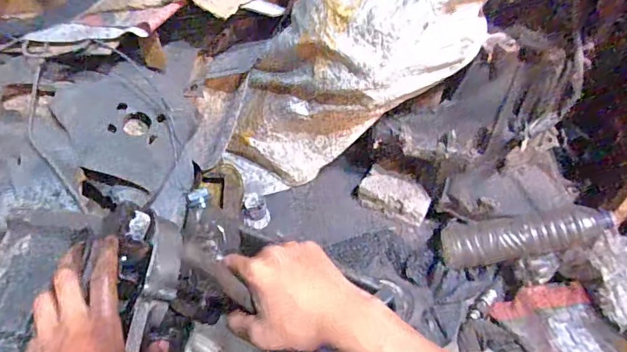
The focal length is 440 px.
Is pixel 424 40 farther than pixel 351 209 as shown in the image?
No

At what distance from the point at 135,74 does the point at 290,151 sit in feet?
1.207

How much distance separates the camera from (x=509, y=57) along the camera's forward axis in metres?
0.828

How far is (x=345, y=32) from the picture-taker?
2.337 feet

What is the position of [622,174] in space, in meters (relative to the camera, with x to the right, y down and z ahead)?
(0.591, -0.006, 0.881)

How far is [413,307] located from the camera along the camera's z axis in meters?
0.907

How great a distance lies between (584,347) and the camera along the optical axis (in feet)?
2.652

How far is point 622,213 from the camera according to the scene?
0.920 metres

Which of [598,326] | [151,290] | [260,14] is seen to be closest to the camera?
[151,290]

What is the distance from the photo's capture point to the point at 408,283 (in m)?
0.949

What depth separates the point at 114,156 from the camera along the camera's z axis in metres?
0.859

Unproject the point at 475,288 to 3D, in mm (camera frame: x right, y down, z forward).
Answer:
(327, 224, 940)

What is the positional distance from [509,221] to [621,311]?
0.225 meters

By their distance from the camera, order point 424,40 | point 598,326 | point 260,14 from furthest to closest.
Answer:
point 260,14
point 598,326
point 424,40

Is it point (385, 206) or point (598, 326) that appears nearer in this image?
point (598, 326)

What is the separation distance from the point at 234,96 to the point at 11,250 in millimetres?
629

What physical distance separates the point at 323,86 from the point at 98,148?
453 mm

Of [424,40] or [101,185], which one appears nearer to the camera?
[424,40]

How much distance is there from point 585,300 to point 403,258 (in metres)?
0.331

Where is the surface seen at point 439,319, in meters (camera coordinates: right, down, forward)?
(0.242, 0.276, 0.901)

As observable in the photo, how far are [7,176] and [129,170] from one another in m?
0.229

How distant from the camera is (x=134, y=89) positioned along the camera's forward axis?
88.4cm

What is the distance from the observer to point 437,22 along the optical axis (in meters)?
0.689
